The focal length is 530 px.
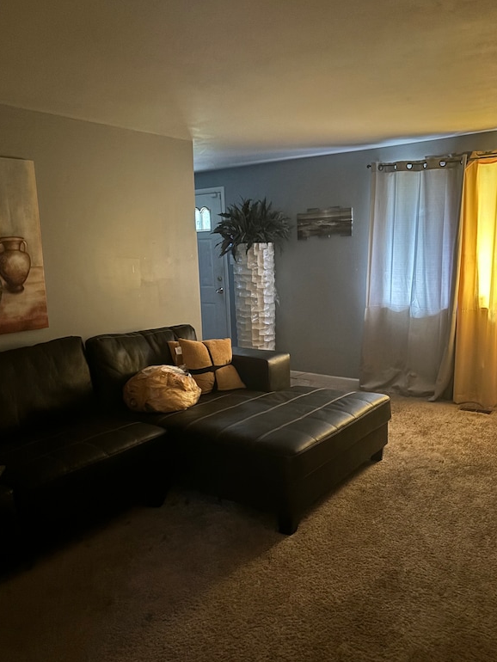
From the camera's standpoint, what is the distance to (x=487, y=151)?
4185 millimetres

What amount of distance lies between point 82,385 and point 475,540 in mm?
2304

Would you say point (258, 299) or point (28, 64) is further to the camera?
point (258, 299)

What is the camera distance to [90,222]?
11.6 feet

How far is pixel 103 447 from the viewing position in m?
2.63

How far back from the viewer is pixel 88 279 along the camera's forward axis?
3.56 meters

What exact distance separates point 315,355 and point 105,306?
8.42 ft

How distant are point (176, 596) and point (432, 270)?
11.3 feet

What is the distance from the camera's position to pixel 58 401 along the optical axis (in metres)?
3.04

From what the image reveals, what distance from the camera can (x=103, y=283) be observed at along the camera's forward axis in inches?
144

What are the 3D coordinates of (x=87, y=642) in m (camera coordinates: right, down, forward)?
(-0.59, 1.14, 1.93)

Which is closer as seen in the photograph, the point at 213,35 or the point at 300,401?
the point at 213,35

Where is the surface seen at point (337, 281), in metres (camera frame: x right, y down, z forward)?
(0.89, -0.49, 5.28)

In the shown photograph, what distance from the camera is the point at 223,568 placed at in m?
2.34

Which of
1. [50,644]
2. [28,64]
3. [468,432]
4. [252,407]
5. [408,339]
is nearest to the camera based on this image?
[50,644]

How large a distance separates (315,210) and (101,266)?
250 cm

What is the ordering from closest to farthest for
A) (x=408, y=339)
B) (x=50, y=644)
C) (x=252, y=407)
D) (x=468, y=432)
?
(x=50, y=644) → (x=252, y=407) → (x=468, y=432) → (x=408, y=339)

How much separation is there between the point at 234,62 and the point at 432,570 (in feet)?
7.93

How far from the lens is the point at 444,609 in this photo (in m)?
2.04

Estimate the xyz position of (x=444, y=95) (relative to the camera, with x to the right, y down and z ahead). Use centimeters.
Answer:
(115, -138, 310)

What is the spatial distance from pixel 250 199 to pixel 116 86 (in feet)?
10.1

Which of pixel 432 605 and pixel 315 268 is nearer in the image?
pixel 432 605

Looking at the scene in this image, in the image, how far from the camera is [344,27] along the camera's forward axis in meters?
2.05
